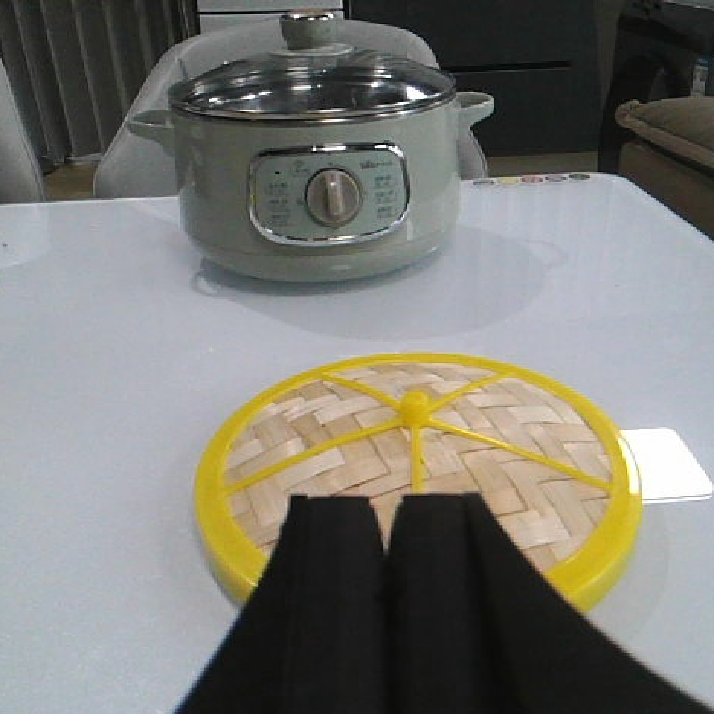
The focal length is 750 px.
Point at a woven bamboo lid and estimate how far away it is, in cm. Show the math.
Location: (380, 427)
Opposite edges: (199, 472), (638, 484)
Span in the image = √((638 − 199)² + (484 − 472)²) = 439 px
Real span ≈ 21.5 cm
Depth = focal length × real span ÷ span in the image = 750 × 21.5 ÷ 439 = 36.7 cm
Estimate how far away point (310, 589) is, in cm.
9.2
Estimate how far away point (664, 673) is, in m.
0.294
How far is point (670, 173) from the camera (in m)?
1.517
